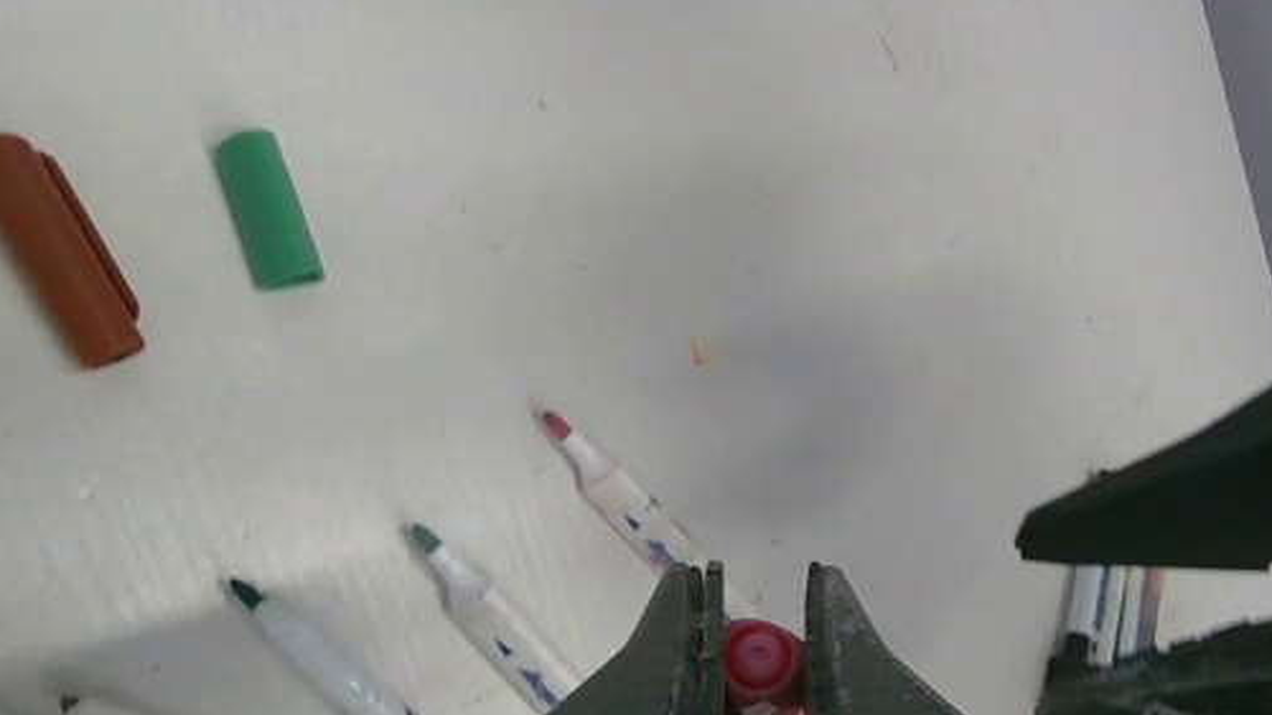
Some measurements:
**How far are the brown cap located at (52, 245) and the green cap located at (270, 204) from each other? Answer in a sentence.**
Between the brown cap located at (52, 245) and the green cap located at (270, 204), the distance is 3.9 cm.

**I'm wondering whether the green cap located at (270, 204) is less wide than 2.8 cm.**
Yes

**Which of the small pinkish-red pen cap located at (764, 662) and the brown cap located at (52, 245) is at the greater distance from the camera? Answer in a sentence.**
As for the small pinkish-red pen cap located at (764, 662) and the brown cap located at (52, 245), the farther away is the brown cap.

